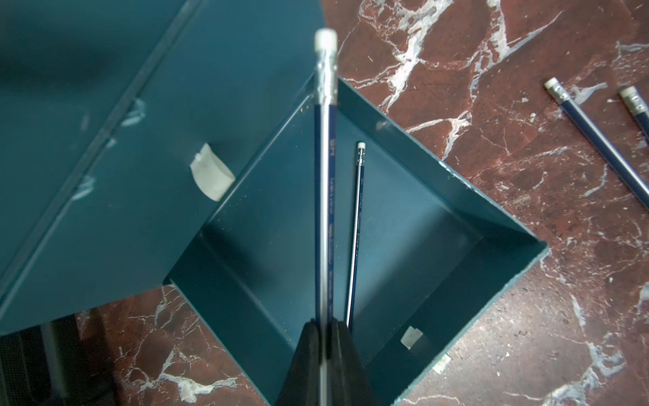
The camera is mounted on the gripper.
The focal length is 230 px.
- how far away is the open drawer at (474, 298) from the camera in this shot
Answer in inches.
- 5.3 in
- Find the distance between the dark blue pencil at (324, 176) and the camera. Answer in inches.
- 3.0 in
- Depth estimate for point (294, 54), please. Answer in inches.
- 4.7 in
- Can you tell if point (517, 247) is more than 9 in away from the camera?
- no
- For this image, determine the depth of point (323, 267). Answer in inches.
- 3.3 in
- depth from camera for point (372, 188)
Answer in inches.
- 7.9 in
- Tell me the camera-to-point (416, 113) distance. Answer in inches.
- 8.0 in
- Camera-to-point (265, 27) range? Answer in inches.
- 3.8 in
